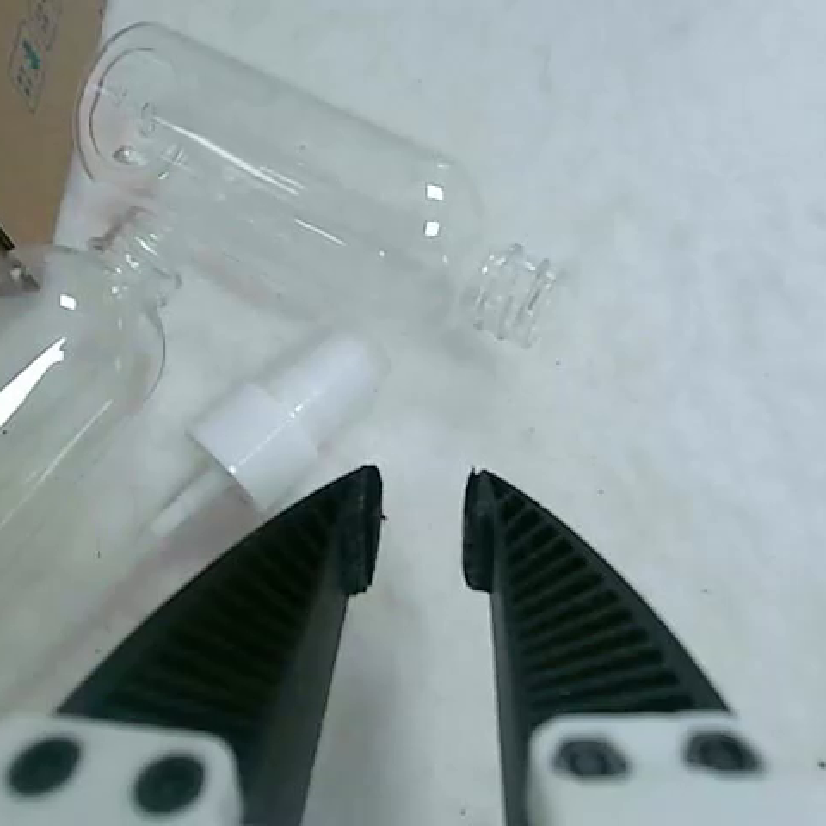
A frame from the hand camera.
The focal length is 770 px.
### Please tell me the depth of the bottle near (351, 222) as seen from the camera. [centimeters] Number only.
20.5

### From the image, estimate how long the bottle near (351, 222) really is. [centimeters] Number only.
14.0

